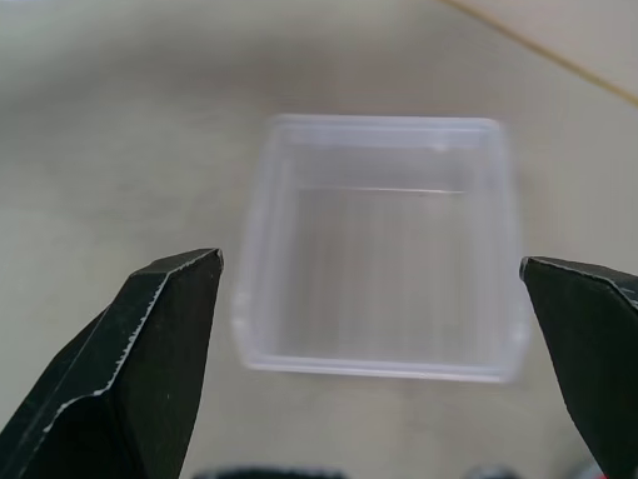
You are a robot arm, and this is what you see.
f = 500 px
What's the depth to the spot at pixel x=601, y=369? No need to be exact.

Roughly 8 cm.

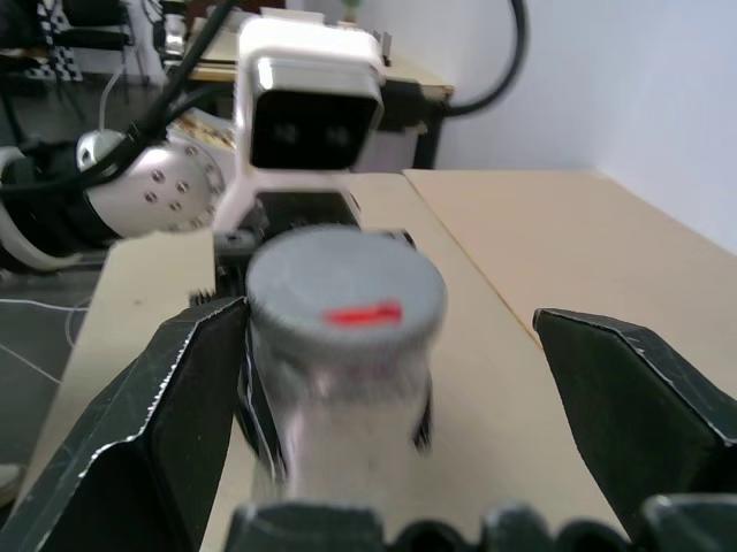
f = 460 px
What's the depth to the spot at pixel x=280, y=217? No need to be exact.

Roughly 17 cm.

